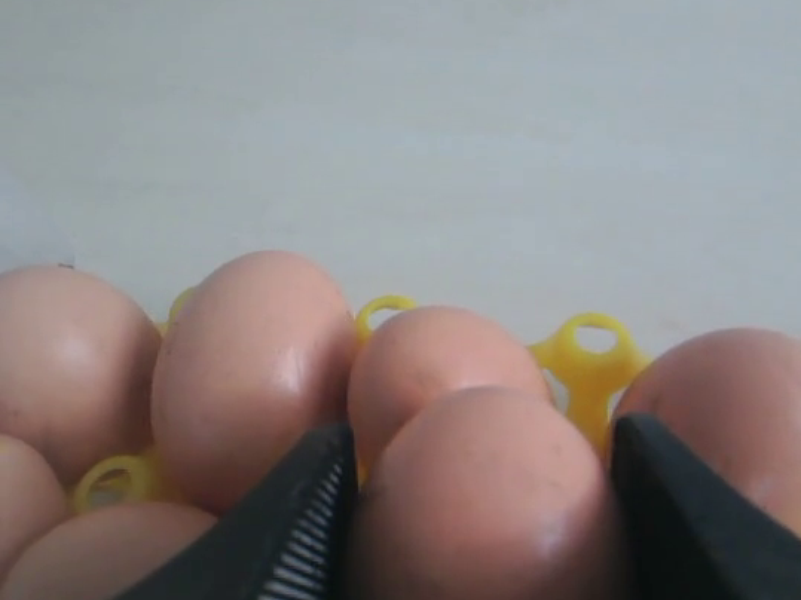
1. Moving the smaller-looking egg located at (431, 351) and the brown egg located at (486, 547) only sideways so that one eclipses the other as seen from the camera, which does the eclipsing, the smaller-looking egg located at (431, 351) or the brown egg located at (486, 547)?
The brown egg
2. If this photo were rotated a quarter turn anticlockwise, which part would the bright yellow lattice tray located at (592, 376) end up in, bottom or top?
Top
